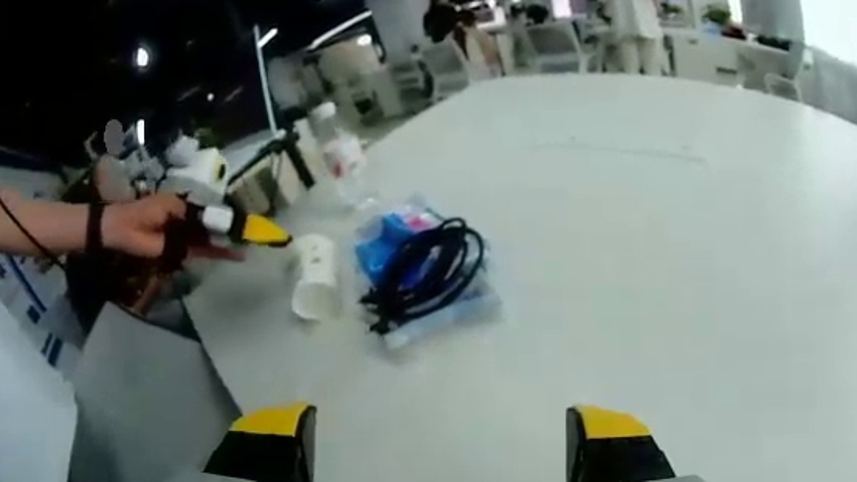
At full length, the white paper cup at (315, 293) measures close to 3.8 inches.
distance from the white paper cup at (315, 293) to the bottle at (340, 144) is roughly 9.5 inches
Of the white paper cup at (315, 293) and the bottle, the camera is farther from the bottle.
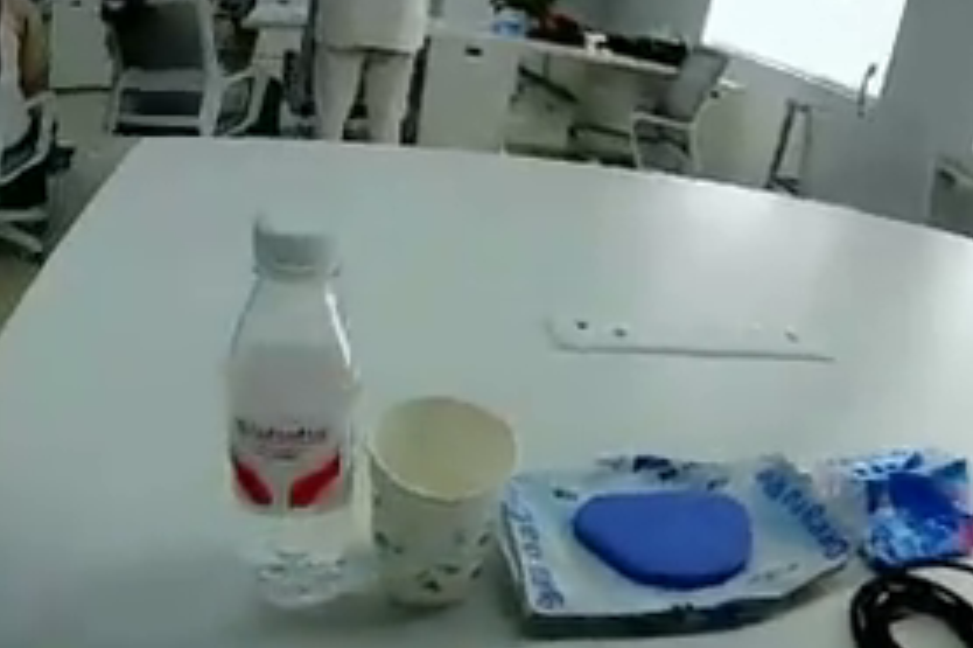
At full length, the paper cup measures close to 3.8 inches.
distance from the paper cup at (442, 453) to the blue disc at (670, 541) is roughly 5.4 inches
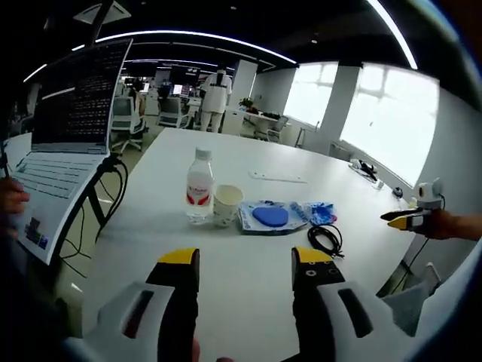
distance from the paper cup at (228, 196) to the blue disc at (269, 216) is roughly 5.1 inches
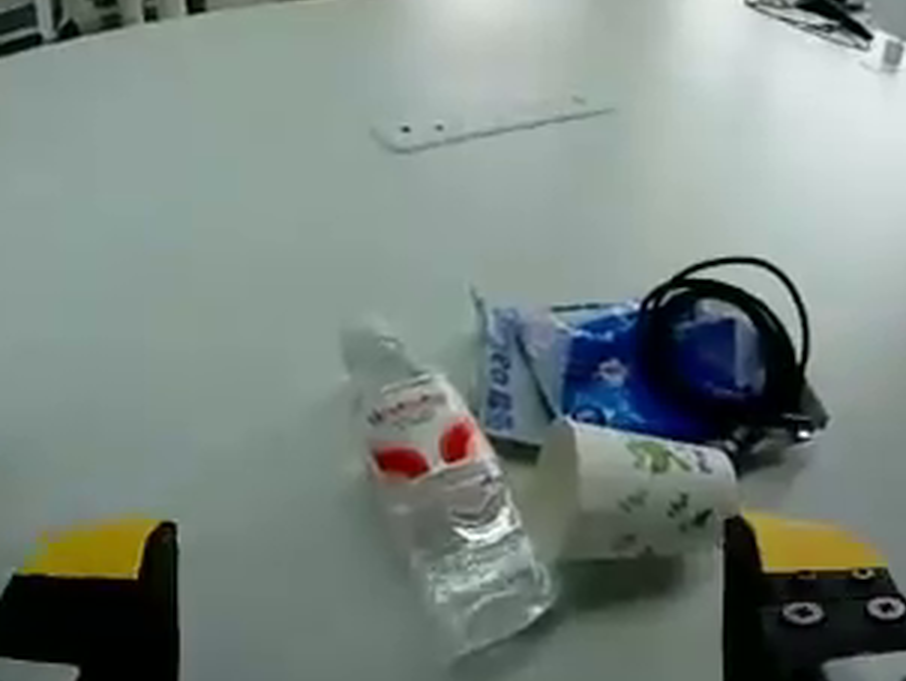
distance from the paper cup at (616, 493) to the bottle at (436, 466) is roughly 3.0 inches
